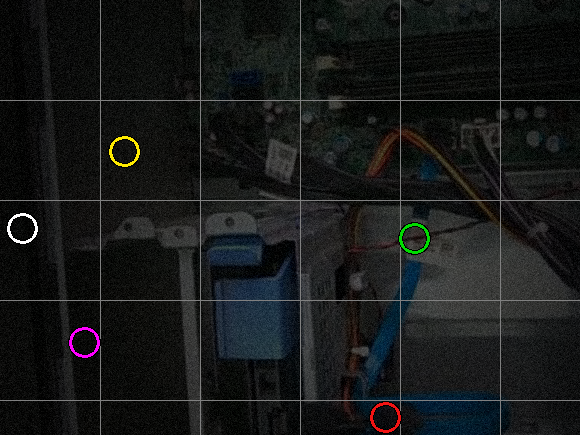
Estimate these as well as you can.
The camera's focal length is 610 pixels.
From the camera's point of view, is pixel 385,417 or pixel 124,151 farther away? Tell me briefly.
Pixel 124,151, by depth.
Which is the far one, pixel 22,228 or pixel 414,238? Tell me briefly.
Probably pixel 414,238.
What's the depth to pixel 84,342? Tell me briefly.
Approximately 0.247 m.
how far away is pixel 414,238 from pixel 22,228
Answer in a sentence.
My estimate is 0.159 m.
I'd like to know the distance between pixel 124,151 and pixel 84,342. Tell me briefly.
Just about 0.086 m.
